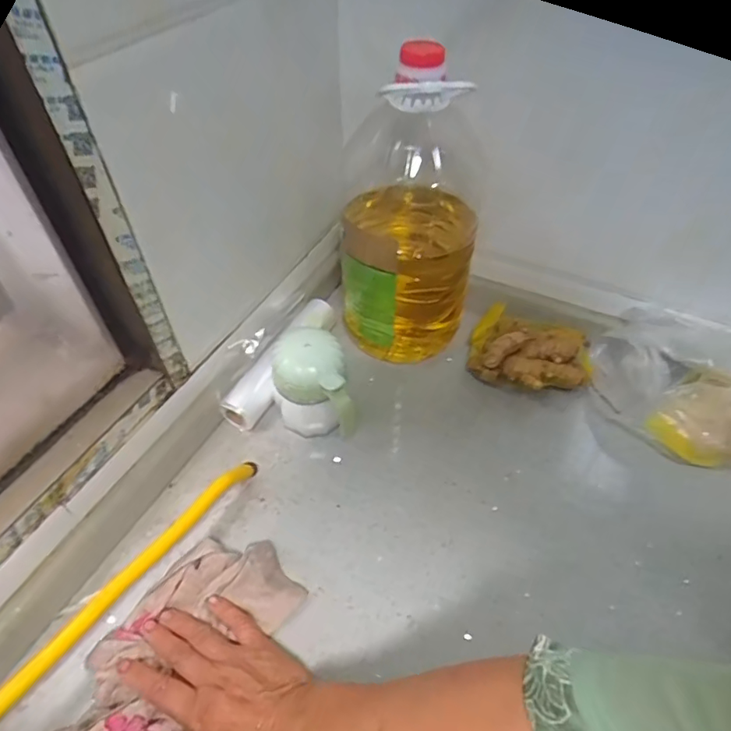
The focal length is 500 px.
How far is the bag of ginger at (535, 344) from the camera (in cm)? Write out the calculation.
Edge pixels: (470, 335), (589, 376)
Physical size ≈ 16.0 cm
Size in the image = √((589 − 470)² + (376 − 335)²) = 126 px
Depth = focal length × physical size ÷ size in the image = 500 × 16.0 ÷ 126 = 63.5 cm
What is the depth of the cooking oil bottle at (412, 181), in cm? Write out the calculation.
Edge pixels: (422, 39), (402, 364)
Physical size ≈ 37.9 cm
Size in the image = √((422 − 402)² + (364 − 39)²) = 326 px
Depth = focal length × physical size ÷ size in the image = 500 × 37.9 ÷ 326 = 58.1 cm
